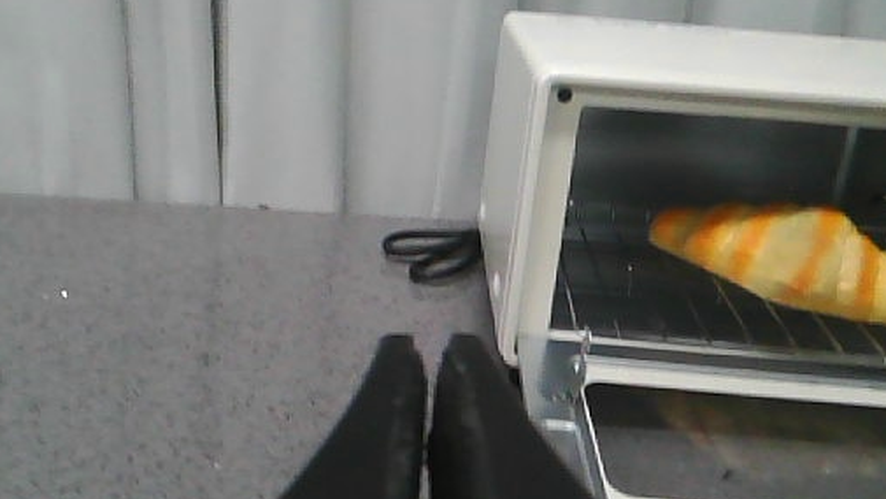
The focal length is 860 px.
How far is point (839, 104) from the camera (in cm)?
44.5
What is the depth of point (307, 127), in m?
0.74
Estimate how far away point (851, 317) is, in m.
0.47
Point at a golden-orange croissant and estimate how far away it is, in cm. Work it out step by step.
Location: (802, 257)
Endpoints: (788, 304), (810, 208)
Apparent size = sqrt((810 - 788)^2 + (304 - 208)^2) = 98 px
Real size ≈ 5.5 cm
Distance from the camera = focal length * real size / apparent size = 860 * 5.5 / 98 = 48.3 cm
